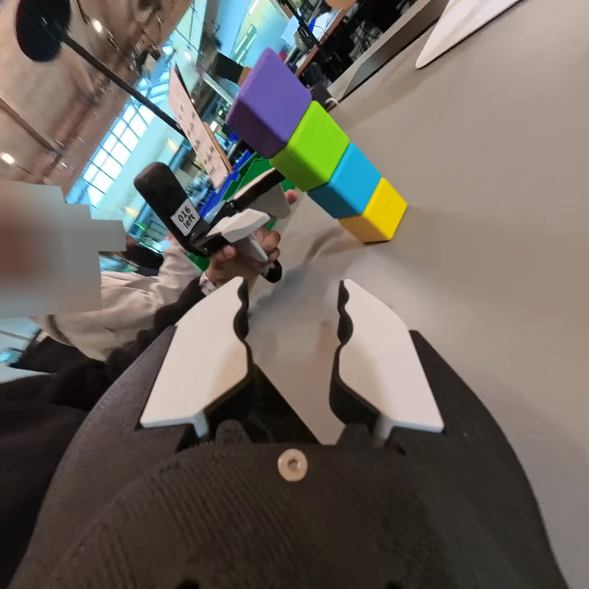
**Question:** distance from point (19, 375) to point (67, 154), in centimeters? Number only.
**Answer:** 471.4

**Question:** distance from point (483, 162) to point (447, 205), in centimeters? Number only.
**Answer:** 3.9

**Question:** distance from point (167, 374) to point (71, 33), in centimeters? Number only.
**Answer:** 637.1

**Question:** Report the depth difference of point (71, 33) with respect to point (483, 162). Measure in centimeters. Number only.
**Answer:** 355.5

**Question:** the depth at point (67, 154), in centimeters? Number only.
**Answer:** 478.6

